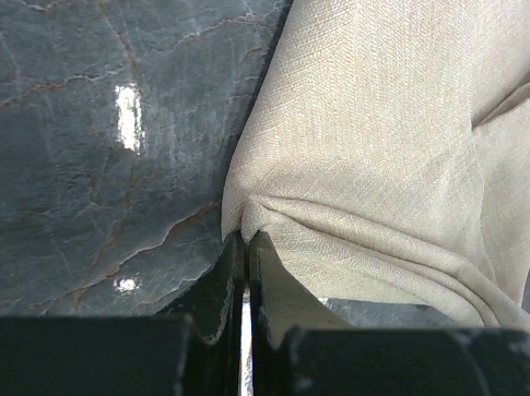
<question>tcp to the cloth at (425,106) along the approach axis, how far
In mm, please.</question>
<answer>66 millimetres from the fingertips.</answer>
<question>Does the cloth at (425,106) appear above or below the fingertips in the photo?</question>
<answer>In the photo, the cloth at (425,106) is above the fingertips.</answer>
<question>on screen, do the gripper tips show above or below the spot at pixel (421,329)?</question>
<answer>The gripper tips appear above the spot at pixel (421,329) in the image.</answer>
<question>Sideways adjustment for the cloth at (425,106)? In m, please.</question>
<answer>0.077 metres to the right to line up with the cloth at (425,106).</answer>
